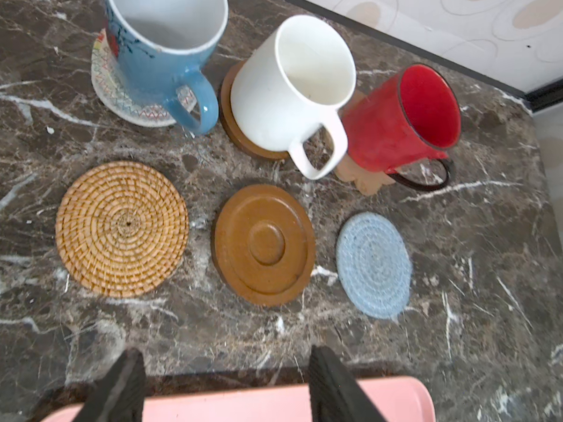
In this image, the depth of the rattan coaster at (x=120, y=229) is roughly 24.5 cm.
In this image, the depth of the spot at (x=524, y=323) is roughly 50.9 cm.
In this image, the depth of the spot at (x=497, y=54) is roughly 58.7 cm.
In this image, the depth of the spot at (x=538, y=309) is roughly 53.3 cm.
In this image, the depth of the spot at (x=395, y=244) is roughly 40.2 cm.
In this image, the depth of the spot at (x=555, y=231) is roughly 60.0 cm.
Measured point to point, the spot at (x=49, y=137) and the rattan coaster at (x=120, y=229) are 9.3 cm apart.
From the look of it, the spot at (x=49, y=137) is 22.9 cm from the camera.
